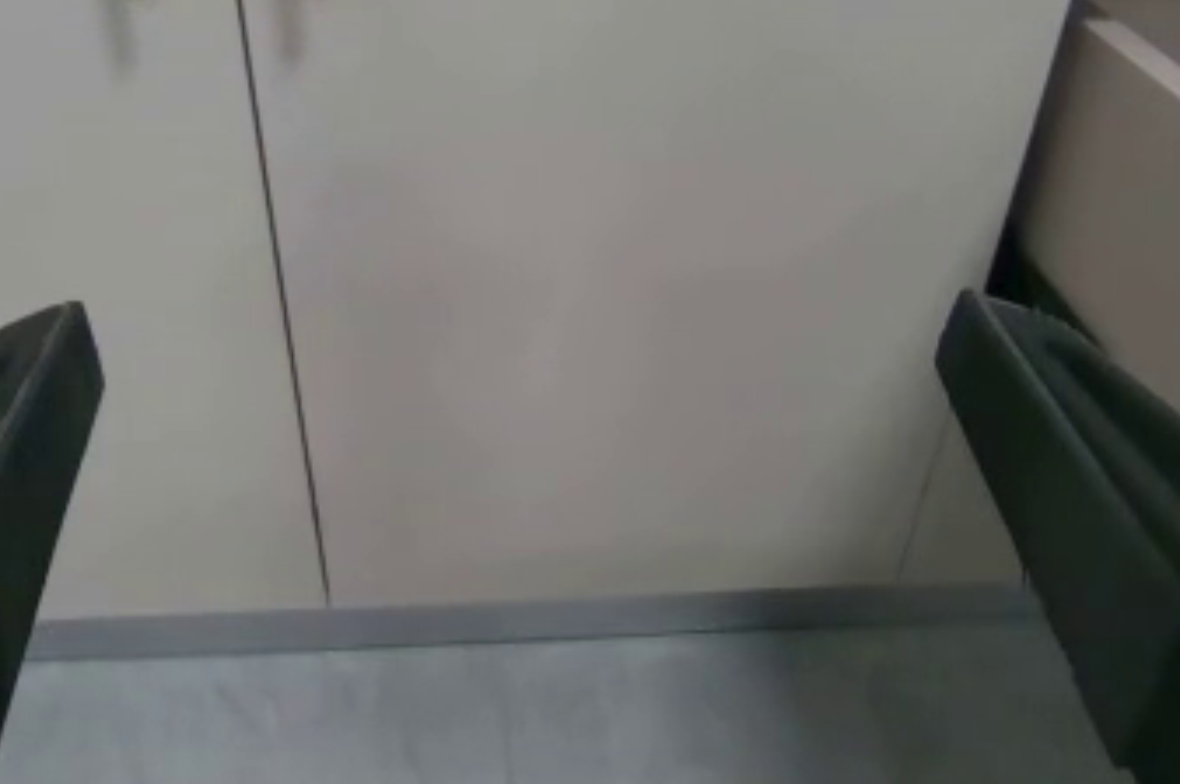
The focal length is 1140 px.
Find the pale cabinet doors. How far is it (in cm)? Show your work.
Location: (653, 162)
Edge pixels: (271, 173), (1013, 173)
Size in pixels = 1013 - 271 = 742 px
Physical size ≈ 41.1 cm
Depth = focal length * physical size / size in pixels = 1140 * 41.1 / 742 = 63.1 cm
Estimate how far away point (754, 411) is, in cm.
73.4
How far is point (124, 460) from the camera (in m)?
0.738
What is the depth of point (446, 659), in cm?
94.8
